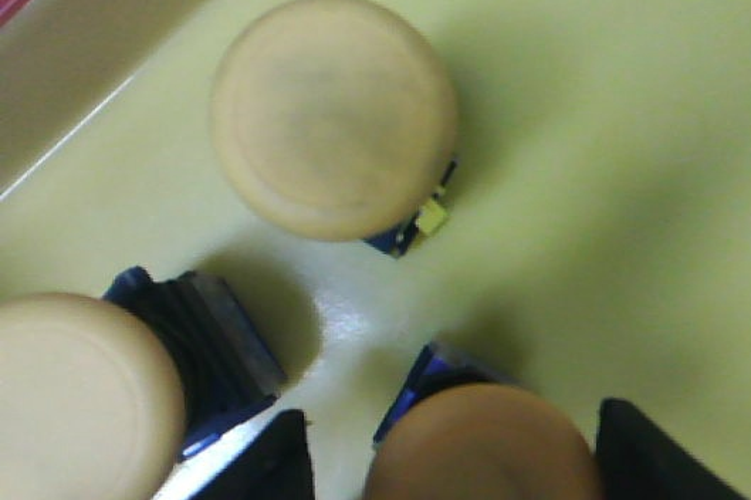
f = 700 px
Vertical TCP aim correction toward the yellow button at (335,102) (wrist cam) = Up.
forward distance from the gripper tips along the tool axis to the yellow button at (335,102) = 0.5in.
